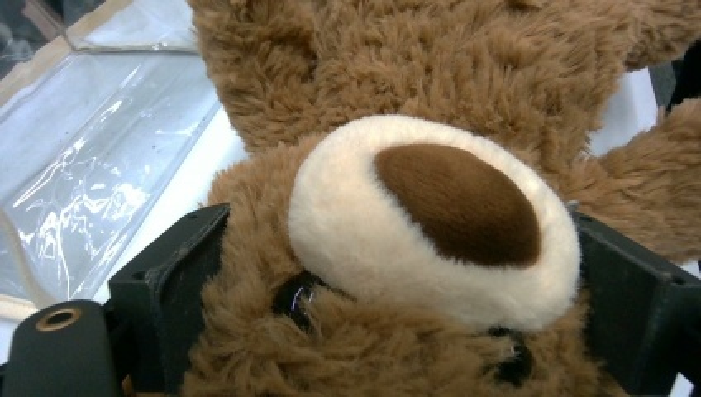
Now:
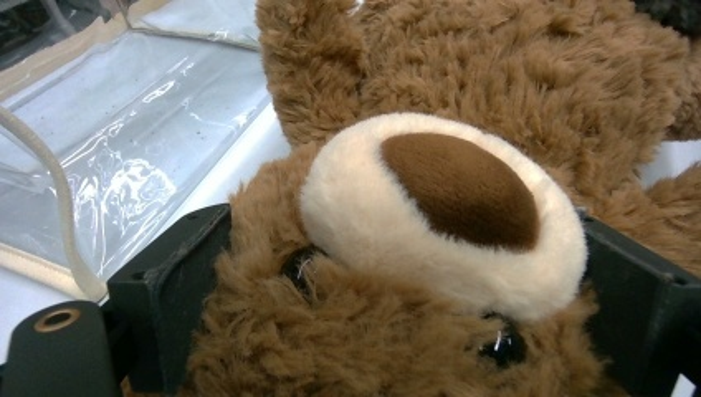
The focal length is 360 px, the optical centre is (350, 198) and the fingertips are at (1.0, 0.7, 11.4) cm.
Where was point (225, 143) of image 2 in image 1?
[181, 153]
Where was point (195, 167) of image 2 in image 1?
[155, 181]
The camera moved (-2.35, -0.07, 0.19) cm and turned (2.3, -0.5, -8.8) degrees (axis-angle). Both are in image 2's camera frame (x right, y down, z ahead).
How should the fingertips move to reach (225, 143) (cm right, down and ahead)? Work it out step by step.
In image 1: (181, 153)
Lens distortion: small
With the camera's turn undone = (181, 153) rotated by (-2.3, 0.5, 8.8) degrees = (193, 143)
Parallax in x = 193 − 225 = -32 px
Pixels from centre = 193 − 350 = -157 px
Depth = (focal length × move right − pixels from centre × move ahead) ÷ parallax = (360 × (-2.35) − (-157) × 0.19) ÷ (-32) = (-846 − (-29.83)) ÷ (-32) = -816.17 ÷ (-32) = 25.5 cm
Right of the camera = (x − centre x) × depth ÷ focal length = (225 − 350) × 25.5 ÷ 360 = -8.9 cm
Down from the camera = (y − centre y) × depth ÷ focal length = (143 − 198) × 25.5 ÷ 360 = -3.9 cm
Offset = (right, down, depth) − fingertips = (-8.9, -3.9, 25.5) − (1.0, 0.7, 11.4) = (-9.9, -4.6, 14.1) cm
Between the fingers? no
